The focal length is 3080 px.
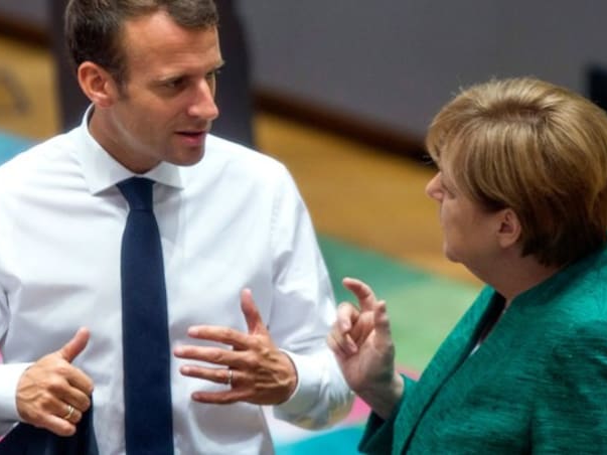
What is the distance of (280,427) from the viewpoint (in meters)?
8.43

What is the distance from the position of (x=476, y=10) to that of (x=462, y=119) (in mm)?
8407

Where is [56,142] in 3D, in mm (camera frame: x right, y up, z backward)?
(-426, 147, -5317)

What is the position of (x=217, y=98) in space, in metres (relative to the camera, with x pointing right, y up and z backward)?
(-0.26, 0.40, -9.50)

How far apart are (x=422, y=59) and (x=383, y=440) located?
8338 millimetres

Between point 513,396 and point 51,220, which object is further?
point 51,220

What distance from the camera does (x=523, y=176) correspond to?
431cm

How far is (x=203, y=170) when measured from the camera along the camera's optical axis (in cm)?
536

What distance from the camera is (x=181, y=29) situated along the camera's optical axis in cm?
493

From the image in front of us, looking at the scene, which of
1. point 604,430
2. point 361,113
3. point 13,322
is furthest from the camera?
point 361,113

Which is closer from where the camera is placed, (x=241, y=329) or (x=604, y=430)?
(x=604, y=430)

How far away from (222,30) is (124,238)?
4195 millimetres

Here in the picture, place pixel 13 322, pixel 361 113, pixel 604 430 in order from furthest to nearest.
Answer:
pixel 361 113 → pixel 13 322 → pixel 604 430

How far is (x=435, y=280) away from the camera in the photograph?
10.9 m

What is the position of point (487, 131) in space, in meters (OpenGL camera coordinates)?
(0.26, 0.14, -4.40)

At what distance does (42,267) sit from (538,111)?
109 centimetres

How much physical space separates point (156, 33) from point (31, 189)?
0.44 m

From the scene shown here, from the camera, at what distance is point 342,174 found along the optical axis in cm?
1340

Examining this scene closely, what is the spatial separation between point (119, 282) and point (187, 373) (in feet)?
1.35

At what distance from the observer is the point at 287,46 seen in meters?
14.5

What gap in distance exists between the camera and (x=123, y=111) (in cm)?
504

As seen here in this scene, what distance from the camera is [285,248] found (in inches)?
209

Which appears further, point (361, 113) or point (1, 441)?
point (361, 113)
